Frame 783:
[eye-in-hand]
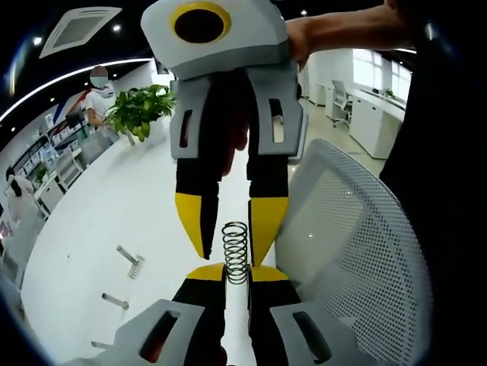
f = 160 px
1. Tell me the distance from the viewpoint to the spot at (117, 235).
Approx. 306 mm.
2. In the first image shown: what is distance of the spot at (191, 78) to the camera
Approx. 86 mm.
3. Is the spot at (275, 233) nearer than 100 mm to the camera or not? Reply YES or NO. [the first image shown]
YES.
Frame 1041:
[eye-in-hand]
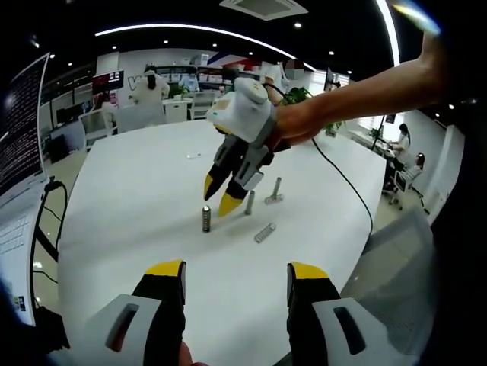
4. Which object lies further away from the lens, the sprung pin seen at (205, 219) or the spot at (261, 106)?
The sprung pin seen at (205, 219).
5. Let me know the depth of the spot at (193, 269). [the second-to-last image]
Approx. 240 mm.
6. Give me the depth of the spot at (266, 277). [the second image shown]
Approx. 232 mm.
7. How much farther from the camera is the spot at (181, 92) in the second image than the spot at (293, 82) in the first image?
2908 mm.
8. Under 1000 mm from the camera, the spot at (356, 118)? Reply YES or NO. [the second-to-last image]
NO.
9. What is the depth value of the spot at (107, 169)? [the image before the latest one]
Approx. 628 mm.
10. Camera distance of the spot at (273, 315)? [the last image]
Approx. 177 mm.
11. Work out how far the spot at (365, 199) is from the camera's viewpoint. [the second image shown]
Approx. 464 mm.
